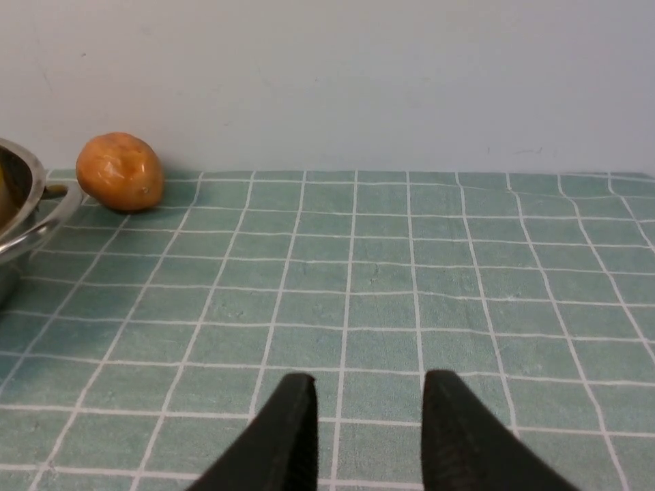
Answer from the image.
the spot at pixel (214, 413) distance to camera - 0.329 m
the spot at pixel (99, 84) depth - 0.558 m
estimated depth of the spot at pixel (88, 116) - 0.577 m
